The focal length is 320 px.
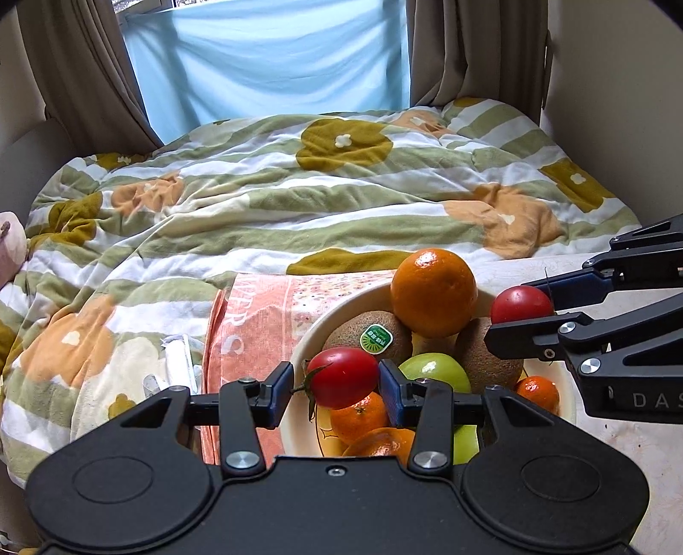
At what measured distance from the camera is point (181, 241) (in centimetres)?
65.7

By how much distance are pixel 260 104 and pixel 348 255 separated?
1.010 metres

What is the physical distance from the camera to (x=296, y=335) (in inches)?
10.27

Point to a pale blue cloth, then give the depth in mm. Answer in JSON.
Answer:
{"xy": [269, 56], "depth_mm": 1009}

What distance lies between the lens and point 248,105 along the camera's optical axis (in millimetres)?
1150

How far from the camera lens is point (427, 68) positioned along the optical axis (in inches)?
36.49

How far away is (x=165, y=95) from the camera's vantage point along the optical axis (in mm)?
1045

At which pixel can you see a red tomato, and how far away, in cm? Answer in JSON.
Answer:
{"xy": [342, 377], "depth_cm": 14.3}

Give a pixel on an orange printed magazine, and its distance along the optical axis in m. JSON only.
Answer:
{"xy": [252, 316], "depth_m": 0.272}

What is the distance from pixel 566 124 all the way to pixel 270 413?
145.6 centimetres

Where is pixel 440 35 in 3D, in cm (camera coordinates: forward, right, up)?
(78.6, 36.2, 91.1)

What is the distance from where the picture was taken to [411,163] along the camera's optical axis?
70.1cm

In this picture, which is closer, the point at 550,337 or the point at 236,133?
the point at 550,337

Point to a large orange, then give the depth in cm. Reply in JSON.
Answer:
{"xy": [433, 293], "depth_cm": 19.4}

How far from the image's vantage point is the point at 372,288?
23.8cm

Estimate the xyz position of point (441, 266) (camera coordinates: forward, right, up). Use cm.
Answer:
(19.7, 6.7, 1.9)

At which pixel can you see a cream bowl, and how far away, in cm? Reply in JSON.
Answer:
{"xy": [304, 350], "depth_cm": 21.2}

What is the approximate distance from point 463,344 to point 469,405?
0.108m

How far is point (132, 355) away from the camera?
1.564ft

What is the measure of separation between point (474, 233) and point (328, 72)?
101.4cm

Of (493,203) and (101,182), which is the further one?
(101,182)

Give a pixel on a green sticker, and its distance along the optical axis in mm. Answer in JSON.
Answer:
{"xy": [370, 340], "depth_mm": 200}

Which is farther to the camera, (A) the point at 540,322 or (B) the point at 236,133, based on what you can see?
(B) the point at 236,133
